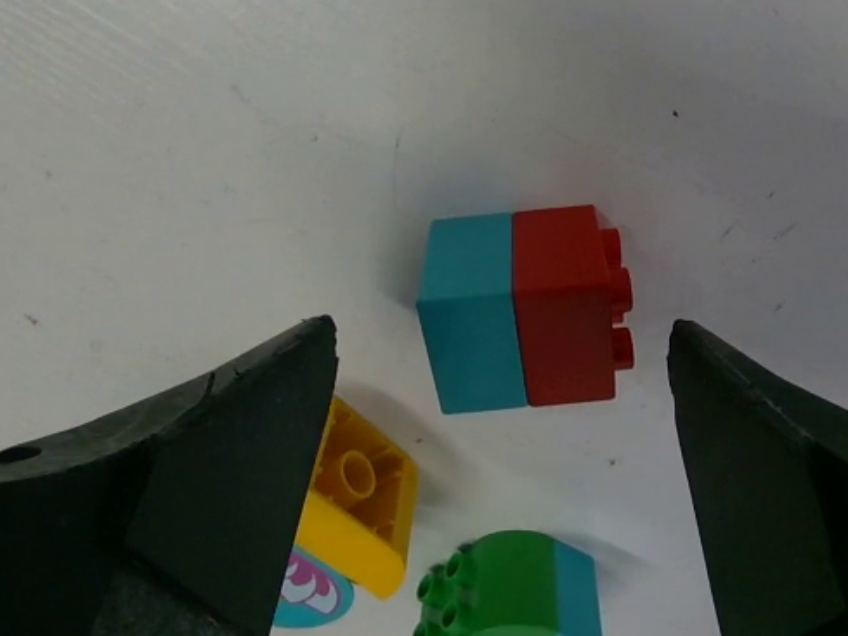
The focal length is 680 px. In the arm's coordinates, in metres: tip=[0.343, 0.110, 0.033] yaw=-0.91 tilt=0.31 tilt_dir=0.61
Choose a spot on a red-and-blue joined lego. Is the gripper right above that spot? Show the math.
Red-and-blue joined lego: at (524, 307)
Where the gripper would land: (499, 334)
Error right in the picture: about 0.005 m
Error up in the picture: about 0.014 m
Picture right, in the arm's axes = (cos(yaw), sin(yaw)) = (cos(-0.91), sin(-0.91)) = (0.614, -0.790)
Picture up, in the arm's axes = (-sin(yaw), cos(yaw)) = (0.790, 0.614)
Move = error right * picture right + error up * picture up = 0.005 * (0.614, -0.790) + 0.014 * (0.790, 0.614) = (0.014, 0.005) m
Target = tip + move = (0.343, 0.110) + (0.014, 0.005) = (0.357, 0.115) m
Length of the move = sqrt(0.014^2 + 0.005^2) = 0.015 m
Lined up (within 0.02 m)? 0.015 < 0.02, so yes
